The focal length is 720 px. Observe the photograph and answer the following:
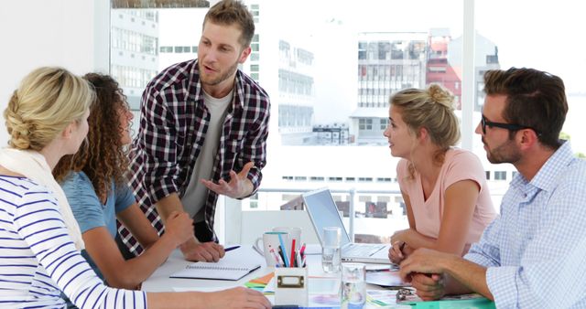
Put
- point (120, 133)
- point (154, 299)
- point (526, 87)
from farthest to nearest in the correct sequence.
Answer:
point (120, 133)
point (526, 87)
point (154, 299)

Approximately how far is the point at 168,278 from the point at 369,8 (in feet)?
9.42

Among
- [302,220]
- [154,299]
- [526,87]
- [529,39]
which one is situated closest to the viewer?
[154,299]

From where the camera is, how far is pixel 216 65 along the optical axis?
2822 mm

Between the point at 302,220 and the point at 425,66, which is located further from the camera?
the point at 425,66

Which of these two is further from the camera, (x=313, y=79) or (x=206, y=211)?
(x=313, y=79)

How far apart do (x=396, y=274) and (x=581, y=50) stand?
2824mm

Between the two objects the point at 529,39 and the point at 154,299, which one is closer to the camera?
the point at 154,299

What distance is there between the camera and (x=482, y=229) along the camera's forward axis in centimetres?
267

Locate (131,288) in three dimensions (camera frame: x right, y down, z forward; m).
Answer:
(-0.48, 0.40, 2.14)

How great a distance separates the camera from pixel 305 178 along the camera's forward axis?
15.8ft

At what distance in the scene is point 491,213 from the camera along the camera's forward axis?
2.71m

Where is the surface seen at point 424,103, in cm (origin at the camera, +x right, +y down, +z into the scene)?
(50, -20, 276)

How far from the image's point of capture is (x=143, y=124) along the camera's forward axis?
2.91 m

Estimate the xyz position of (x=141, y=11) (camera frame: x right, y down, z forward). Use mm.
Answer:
(-1013, -958, 4809)

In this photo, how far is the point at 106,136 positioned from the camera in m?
2.28

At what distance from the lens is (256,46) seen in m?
4.77

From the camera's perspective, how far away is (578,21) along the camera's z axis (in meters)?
4.48

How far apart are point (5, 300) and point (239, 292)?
52 centimetres

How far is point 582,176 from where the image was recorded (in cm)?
177

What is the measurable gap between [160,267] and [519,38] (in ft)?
9.99

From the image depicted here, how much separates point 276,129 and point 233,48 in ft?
6.47

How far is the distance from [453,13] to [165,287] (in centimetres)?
308
